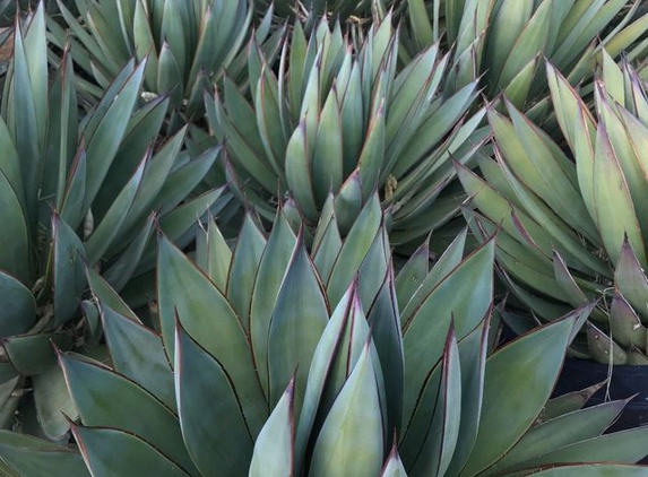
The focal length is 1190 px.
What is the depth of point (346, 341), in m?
1.289
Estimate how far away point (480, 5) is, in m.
2.191
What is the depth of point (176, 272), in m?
1.470
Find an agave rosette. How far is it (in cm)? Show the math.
Location: (348, 129)
Opposite edges: (208, 111), (477, 147)
Size in the image = √((477 - 208)² + (147 - 111)²) = 271 px
Real size ≈ 45.0 cm
Distance = focal length × real size / size in the image = 1190 × 45.0 / 271 = 197.6 cm
